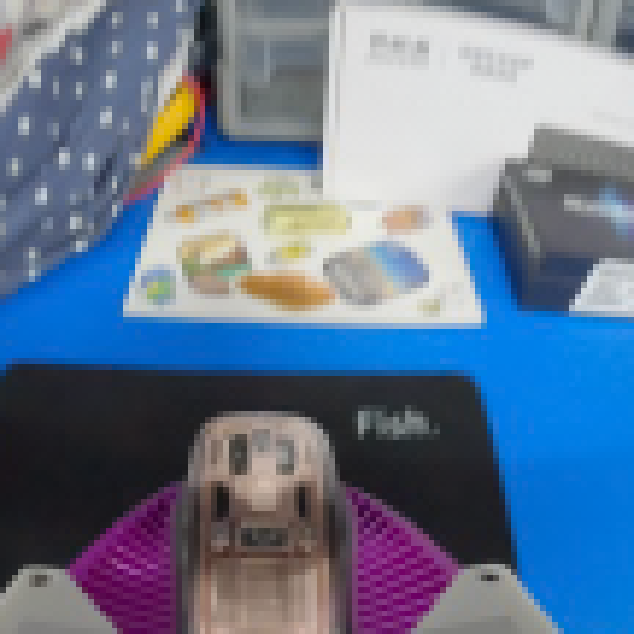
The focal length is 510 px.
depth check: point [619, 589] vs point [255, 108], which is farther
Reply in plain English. It's point [255, 108].
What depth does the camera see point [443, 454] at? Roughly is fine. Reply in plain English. About 24 centimeters.
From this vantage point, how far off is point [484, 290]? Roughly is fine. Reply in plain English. Looks like 32 centimeters.
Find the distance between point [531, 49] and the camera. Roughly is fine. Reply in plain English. Its depth is about 27 centimeters.
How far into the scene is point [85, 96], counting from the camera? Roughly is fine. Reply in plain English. About 26 centimeters from the camera.
